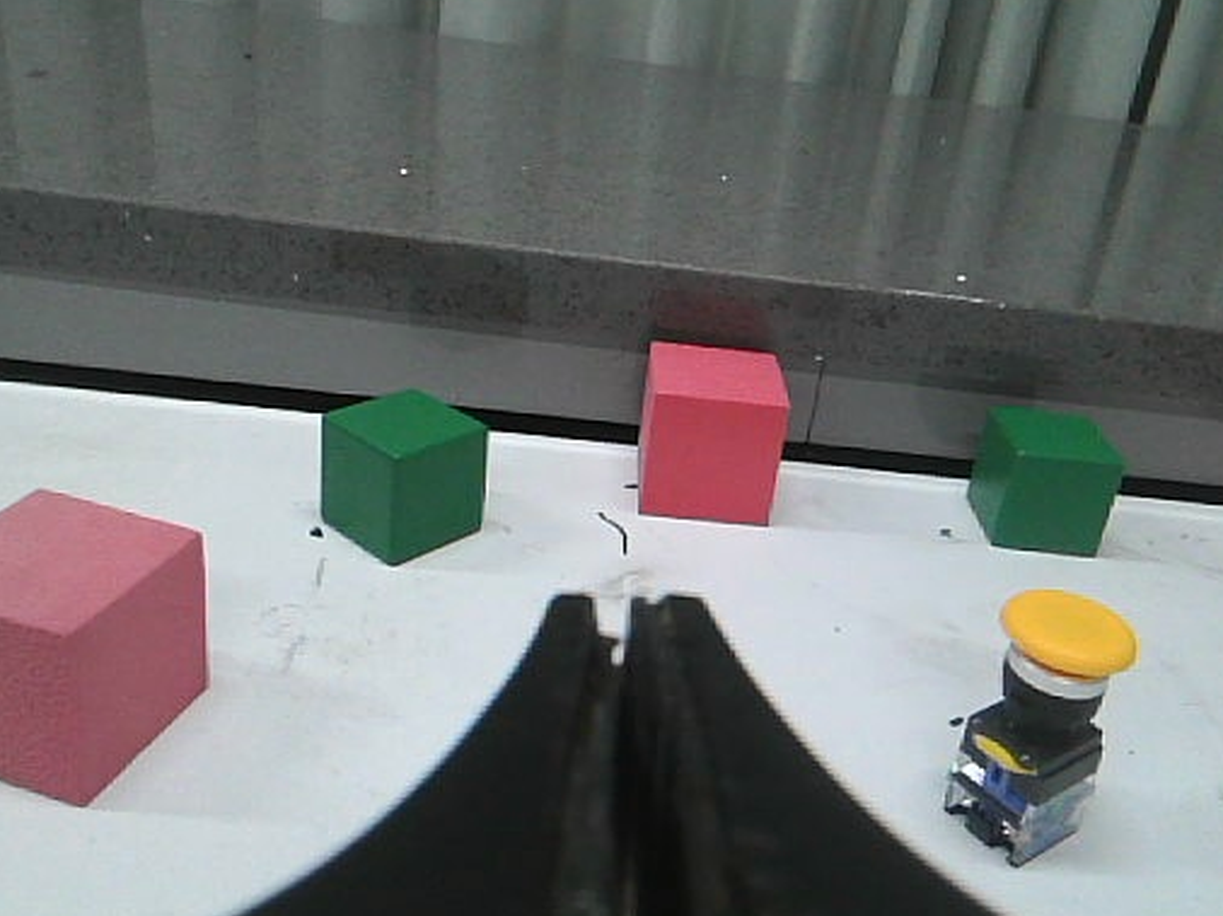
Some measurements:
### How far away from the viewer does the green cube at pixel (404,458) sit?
around 17.6 inches

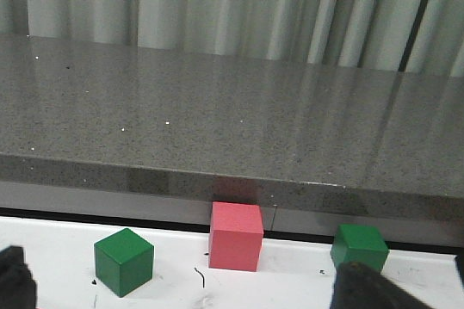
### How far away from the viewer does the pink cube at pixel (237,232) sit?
around 19.2 inches

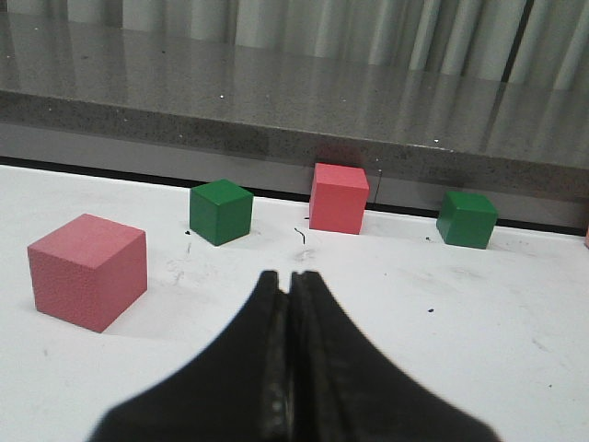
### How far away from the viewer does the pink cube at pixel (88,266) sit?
around 12.5 inches

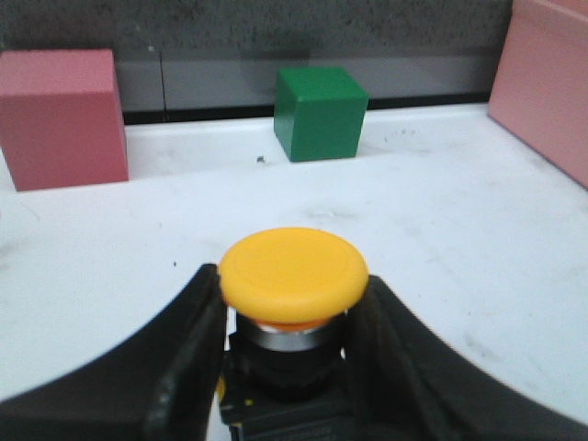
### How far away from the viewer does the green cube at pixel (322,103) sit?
around 11.1 inches

